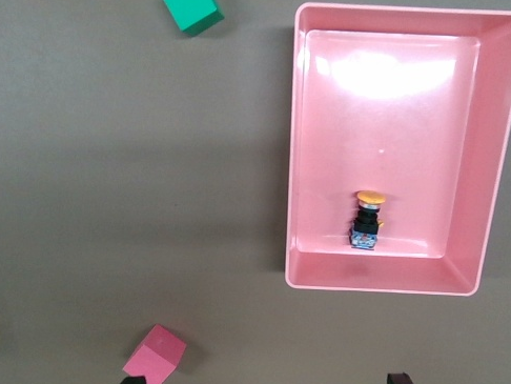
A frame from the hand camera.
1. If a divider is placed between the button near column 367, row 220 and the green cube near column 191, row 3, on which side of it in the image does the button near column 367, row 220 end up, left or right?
right
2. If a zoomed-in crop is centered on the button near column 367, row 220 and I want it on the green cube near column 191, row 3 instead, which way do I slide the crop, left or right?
left
